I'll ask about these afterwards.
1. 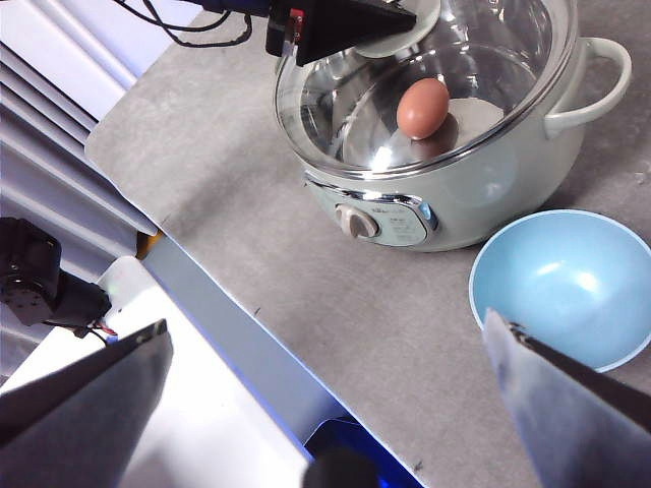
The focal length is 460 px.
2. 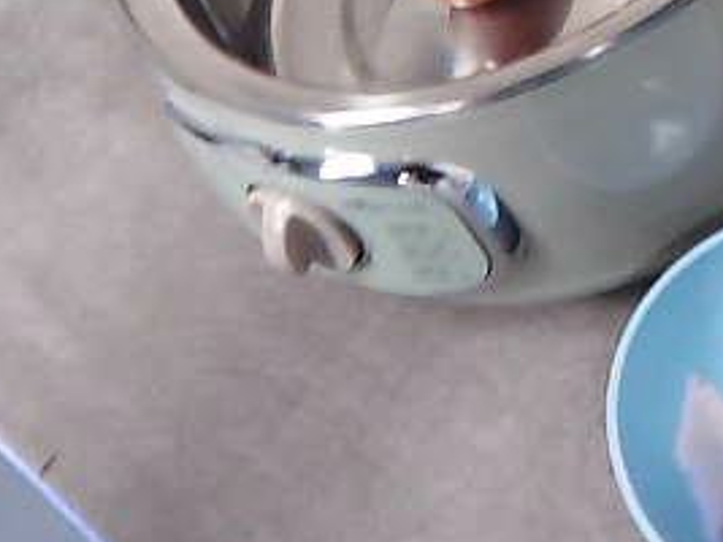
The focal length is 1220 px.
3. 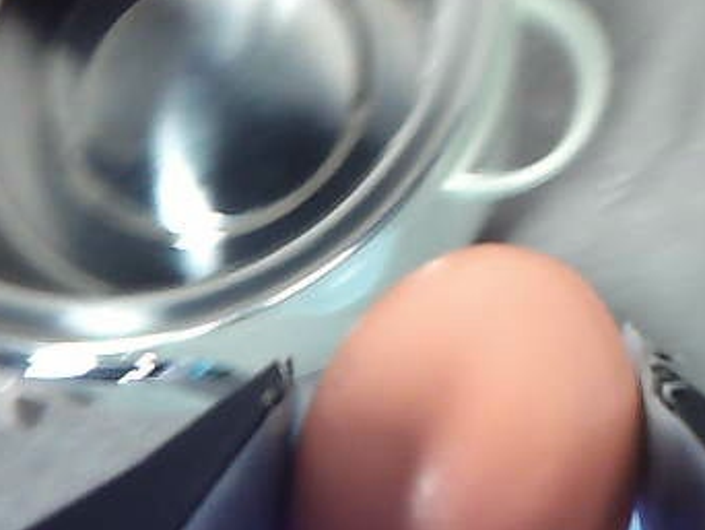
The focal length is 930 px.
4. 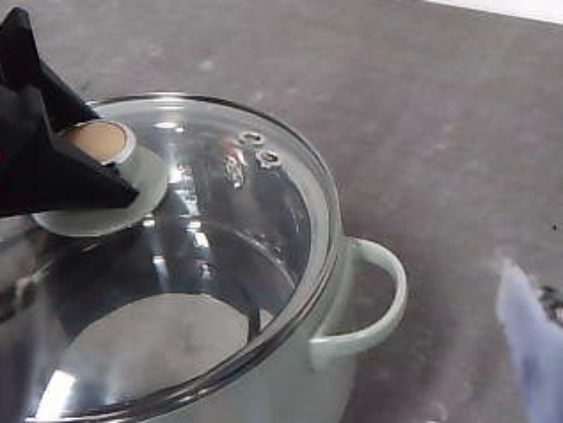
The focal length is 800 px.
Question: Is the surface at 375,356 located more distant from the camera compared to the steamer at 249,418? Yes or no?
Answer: Yes.

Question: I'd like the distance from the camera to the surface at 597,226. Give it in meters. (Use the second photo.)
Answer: 0.358 metres.

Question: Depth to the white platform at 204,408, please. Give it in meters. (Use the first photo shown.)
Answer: 0.454 metres.

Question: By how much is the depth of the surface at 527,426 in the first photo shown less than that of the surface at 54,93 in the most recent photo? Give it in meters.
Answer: 0.268 metres.

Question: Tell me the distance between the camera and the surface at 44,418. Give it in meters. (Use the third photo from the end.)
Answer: 0.485 metres.

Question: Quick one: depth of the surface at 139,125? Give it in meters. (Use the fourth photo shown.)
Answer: 0.488 metres.

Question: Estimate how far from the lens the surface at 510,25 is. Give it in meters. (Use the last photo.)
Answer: 0.797 metres.

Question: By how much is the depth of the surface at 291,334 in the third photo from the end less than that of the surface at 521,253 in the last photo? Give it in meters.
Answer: 0.112 metres.

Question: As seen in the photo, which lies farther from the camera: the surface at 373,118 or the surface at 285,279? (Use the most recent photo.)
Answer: The surface at 373,118.

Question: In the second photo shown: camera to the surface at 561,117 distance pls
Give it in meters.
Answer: 0.318 metres.

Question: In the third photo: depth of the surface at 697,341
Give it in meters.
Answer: 0.376 metres.

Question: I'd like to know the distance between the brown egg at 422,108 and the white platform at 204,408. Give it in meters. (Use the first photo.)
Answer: 0.351 metres.

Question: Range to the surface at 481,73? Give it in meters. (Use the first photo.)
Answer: 0.443 metres.

